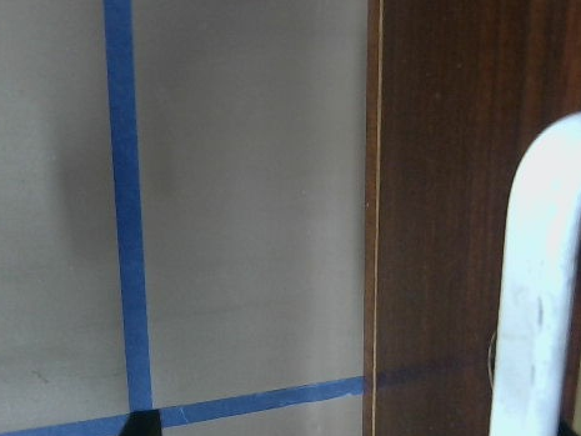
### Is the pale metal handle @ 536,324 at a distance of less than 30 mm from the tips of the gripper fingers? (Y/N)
N

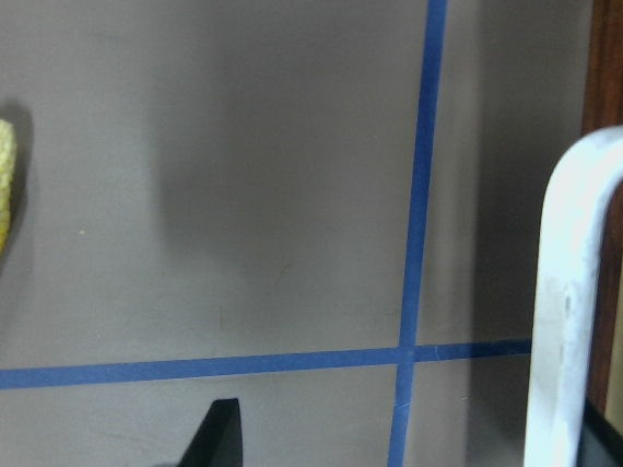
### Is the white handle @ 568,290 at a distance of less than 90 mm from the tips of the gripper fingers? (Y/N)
Y

